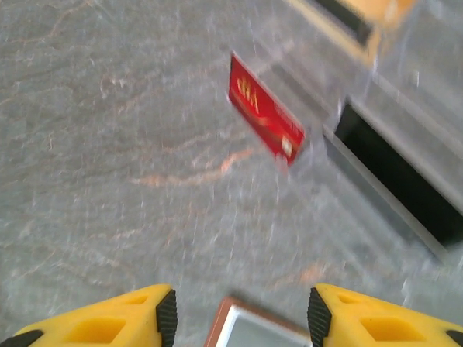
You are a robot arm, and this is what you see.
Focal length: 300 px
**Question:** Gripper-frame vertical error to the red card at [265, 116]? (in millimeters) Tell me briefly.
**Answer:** The red card at [265, 116] is 17 millimeters up.

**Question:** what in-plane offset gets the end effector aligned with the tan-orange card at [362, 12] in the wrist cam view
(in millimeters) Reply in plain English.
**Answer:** 63 millimeters right and 84 millimeters up in the end effector's frame.

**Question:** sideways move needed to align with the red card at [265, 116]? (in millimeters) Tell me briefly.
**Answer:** About 18 millimeters right, I think.

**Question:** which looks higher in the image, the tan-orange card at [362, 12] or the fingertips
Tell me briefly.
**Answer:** In the image, the tan-orange card at [362, 12] appears higher than the fingertips.

